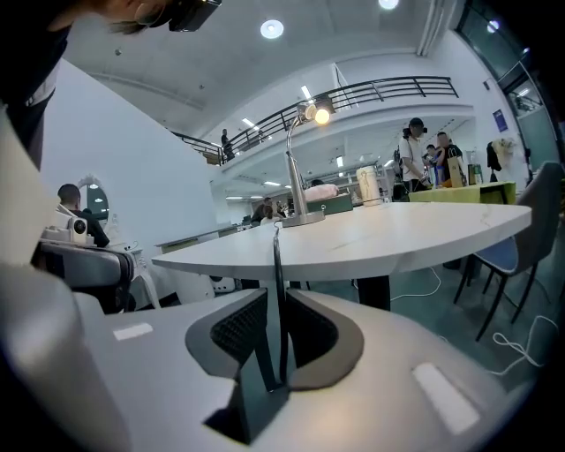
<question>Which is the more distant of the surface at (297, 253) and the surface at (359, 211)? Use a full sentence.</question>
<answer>When the surface at (297, 253) and the surface at (359, 211) are compared by camera distance, the farther is the surface at (359, 211).</answer>
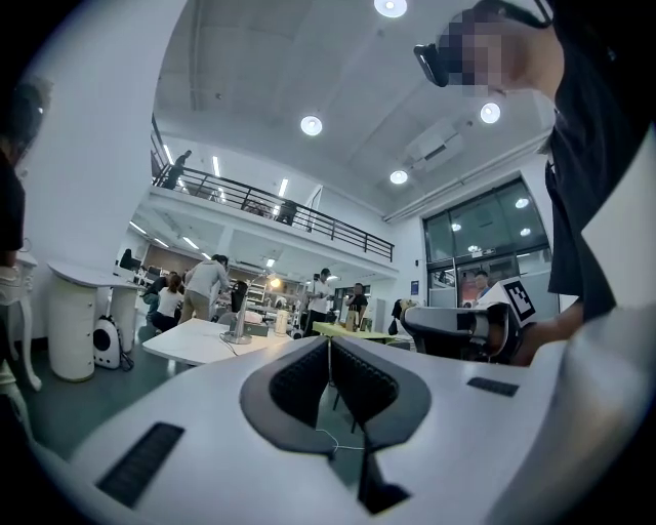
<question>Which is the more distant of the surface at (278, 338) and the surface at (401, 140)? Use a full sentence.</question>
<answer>When the surface at (278, 338) and the surface at (401, 140) are compared by camera distance, the farther is the surface at (401, 140).</answer>
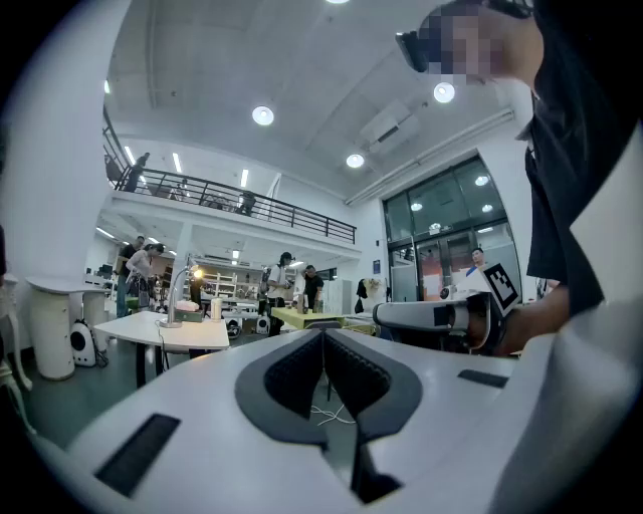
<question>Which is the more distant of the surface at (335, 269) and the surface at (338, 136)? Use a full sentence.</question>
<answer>When the surface at (335, 269) and the surface at (338, 136) are compared by camera distance, the farther is the surface at (335, 269).</answer>
